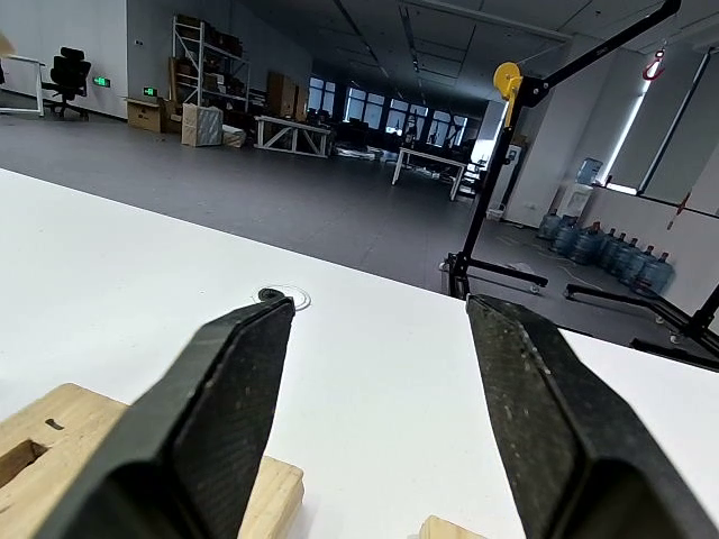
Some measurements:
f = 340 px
Question: Okay, the point at (306, 492) versus the point at (218, 465): which one's closer to the camera?
Answer: the point at (218, 465)

Question: Which sits further from the lens, the point at (257, 395) or the point at (418, 330)?
Answer: the point at (418, 330)

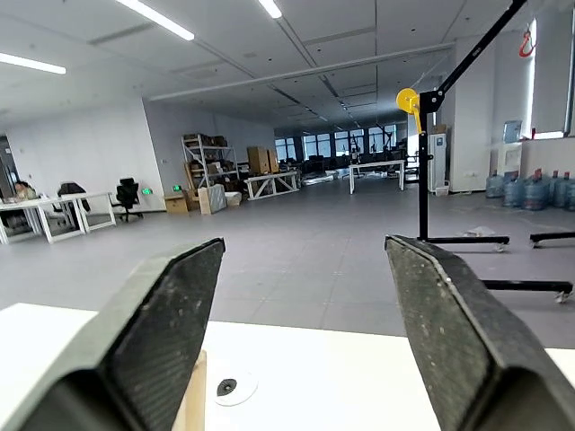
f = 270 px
Question: Okay, the point at (24, 305) versus the point at (338, 355): which one's closer to the camera?
Answer: the point at (338, 355)

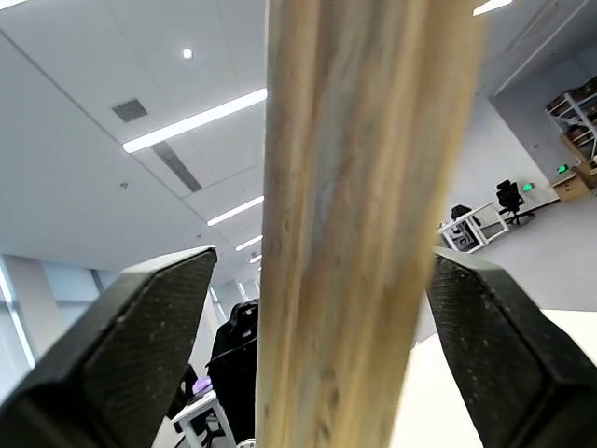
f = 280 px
Question: Okay, the point at (130, 286) versus the point at (259, 340): which one's closer to the camera?
Answer: the point at (130, 286)

